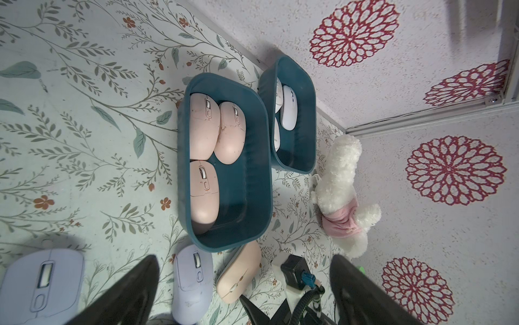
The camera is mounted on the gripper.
The gripper's remaining advance to be level with the white mouse seen at (289, 110) is 41.8 cm.
